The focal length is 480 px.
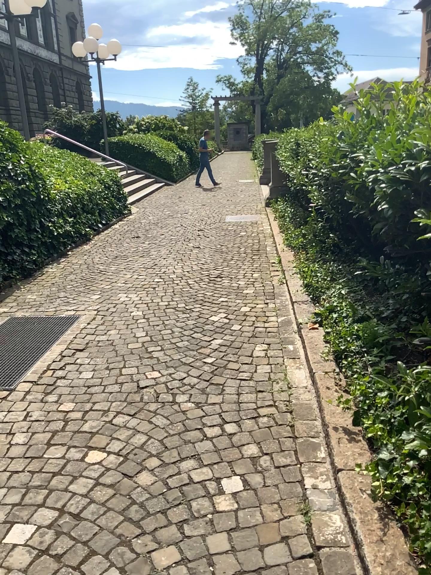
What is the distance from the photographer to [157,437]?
244 centimetres

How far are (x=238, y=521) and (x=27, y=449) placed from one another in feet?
3.74

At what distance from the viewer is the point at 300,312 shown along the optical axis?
13.0 ft

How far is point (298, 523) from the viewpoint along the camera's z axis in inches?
73.2

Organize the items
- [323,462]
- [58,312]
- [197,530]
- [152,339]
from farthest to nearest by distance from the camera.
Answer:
1. [58,312]
2. [152,339]
3. [323,462]
4. [197,530]

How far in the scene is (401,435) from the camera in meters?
1.96

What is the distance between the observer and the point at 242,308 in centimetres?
417

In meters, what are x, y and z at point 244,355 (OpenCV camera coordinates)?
(0.21, 0.51, 3.31)

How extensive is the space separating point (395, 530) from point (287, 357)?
5.31ft

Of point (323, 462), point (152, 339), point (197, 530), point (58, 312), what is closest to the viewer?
point (197, 530)

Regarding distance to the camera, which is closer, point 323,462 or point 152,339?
point 323,462

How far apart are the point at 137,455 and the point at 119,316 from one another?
74.2 inches

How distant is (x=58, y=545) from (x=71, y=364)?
1.58 m

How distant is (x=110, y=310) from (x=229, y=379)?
5.32 feet

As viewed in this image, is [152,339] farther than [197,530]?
Yes

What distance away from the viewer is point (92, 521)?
75.3 inches

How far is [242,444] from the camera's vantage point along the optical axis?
2.36 meters

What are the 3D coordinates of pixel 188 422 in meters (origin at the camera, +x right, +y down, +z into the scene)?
(-0.14, 0.76, 2.56)

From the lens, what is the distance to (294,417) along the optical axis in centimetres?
253

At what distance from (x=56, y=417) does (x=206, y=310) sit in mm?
1794

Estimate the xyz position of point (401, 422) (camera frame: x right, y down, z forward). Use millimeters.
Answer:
(799, 602, 2037)

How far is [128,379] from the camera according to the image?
3027 millimetres
